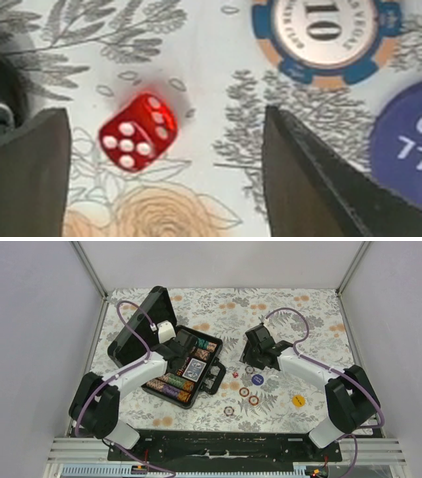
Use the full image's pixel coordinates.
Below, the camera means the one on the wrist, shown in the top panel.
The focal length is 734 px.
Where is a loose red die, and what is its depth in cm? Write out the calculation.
Pixel: (137, 129)
Edges: (112, 159), (169, 106)
Size in pixels = sqrt((169 - 112)^2 + (159 - 106)^2) = 78 px
True size ≈ 2.3 cm
Distance from the camera = focal length * true size / size in pixels = 734 * 2.3 / 78 = 21.6 cm
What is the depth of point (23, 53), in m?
0.238
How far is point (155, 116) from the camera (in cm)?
21.9
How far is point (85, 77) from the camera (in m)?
0.233
